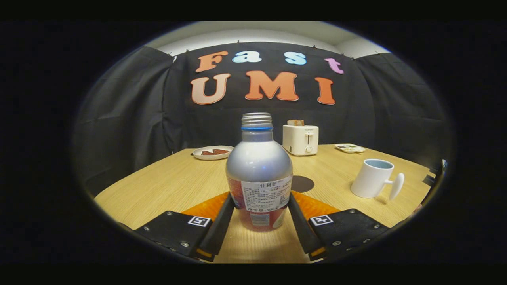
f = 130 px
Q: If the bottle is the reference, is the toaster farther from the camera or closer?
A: farther
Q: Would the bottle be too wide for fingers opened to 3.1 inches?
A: nope
